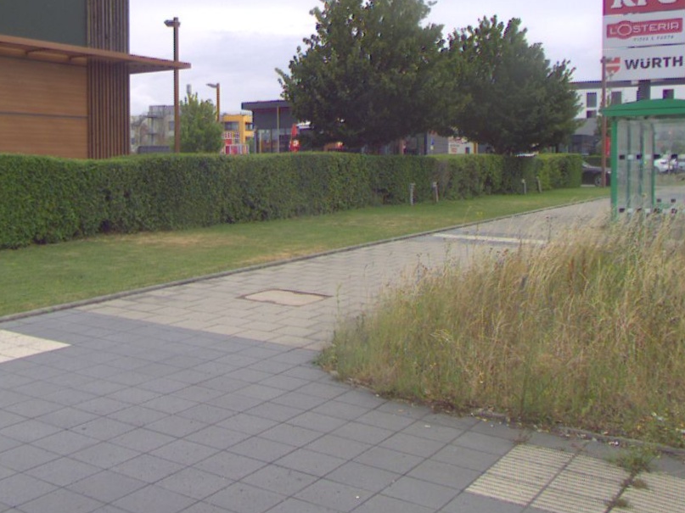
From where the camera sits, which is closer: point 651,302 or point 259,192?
point 651,302

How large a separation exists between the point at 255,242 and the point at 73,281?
4.43m

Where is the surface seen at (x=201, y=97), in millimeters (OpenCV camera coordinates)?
(-7981, -8697, 47155)

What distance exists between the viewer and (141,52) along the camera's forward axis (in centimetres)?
2148

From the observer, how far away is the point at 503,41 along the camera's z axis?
105ft

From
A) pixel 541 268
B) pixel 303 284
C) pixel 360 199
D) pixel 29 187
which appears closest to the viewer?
pixel 541 268

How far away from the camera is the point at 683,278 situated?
898cm

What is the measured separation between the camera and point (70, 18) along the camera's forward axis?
67.5ft

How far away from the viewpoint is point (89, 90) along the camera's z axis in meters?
21.3

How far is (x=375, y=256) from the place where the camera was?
497 inches

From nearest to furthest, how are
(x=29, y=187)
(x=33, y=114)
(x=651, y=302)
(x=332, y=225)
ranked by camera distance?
1. (x=651, y=302)
2. (x=29, y=187)
3. (x=332, y=225)
4. (x=33, y=114)

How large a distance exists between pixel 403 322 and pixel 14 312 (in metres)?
3.59

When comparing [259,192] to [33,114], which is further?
[33,114]

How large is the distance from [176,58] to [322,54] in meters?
4.26

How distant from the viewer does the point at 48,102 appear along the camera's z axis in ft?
66.0

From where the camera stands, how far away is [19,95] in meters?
19.2

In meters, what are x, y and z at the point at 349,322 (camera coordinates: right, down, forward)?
(0.04, 0.52, 7.14)

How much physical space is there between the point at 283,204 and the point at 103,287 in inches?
388

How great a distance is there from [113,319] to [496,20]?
27942 mm

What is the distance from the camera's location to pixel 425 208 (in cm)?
2123

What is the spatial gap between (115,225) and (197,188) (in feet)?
6.93

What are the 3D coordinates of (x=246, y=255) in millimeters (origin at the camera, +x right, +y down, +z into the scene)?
(-1348, -9, 11859)

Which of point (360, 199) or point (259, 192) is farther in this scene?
point (360, 199)
